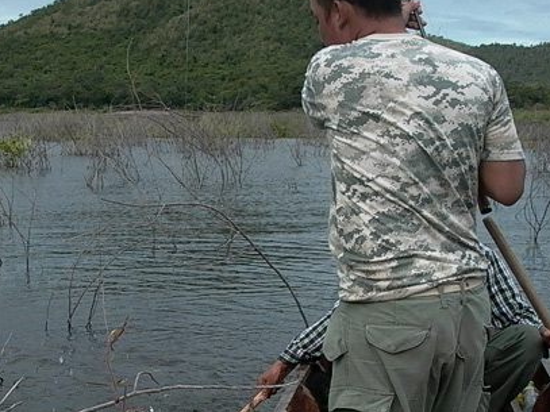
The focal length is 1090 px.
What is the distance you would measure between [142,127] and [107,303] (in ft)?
48.9

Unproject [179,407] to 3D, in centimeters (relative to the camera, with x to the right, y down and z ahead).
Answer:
(-69, 146, 787)

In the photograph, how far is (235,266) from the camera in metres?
13.4

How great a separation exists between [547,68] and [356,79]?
73.3m

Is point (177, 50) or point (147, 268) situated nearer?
point (147, 268)

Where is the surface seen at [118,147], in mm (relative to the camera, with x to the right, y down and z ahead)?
(-3165, -1177, 22012)

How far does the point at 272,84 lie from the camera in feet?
142

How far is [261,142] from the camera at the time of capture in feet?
98.8

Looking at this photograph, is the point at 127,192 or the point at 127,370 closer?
the point at 127,370

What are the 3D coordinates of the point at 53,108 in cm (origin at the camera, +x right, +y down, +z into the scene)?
(-880, -388, 4317)

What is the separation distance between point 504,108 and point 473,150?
0.17 metres

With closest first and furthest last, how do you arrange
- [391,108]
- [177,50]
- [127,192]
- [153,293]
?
1. [391,108]
2. [153,293]
3. [127,192]
4. [177,50]

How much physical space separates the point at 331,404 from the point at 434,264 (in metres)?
0.52

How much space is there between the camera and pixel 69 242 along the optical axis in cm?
1465

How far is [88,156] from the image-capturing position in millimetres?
26020

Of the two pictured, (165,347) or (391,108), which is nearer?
(391,108)

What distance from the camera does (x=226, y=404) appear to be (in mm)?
7990

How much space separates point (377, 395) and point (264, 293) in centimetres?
875

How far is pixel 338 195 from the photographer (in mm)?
3230

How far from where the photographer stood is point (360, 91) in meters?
3.12

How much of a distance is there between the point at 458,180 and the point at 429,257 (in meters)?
0.25

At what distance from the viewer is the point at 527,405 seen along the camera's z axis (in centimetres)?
623

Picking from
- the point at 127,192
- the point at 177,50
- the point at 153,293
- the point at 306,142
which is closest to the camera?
the point at 153,293
